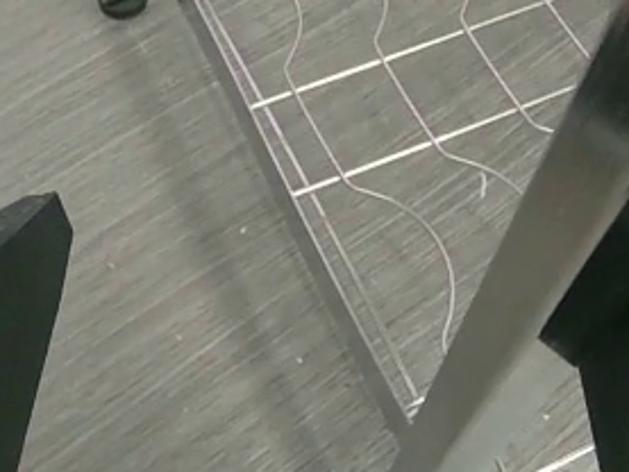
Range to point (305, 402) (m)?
~0.336 meters.
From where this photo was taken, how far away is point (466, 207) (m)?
~0.370 meters.
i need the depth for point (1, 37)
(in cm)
~40.0 centimeters.
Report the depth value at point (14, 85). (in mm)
~390 millimeters.
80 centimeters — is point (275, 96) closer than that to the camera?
Yep.
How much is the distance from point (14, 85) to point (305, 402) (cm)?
~18.9 centimeters.
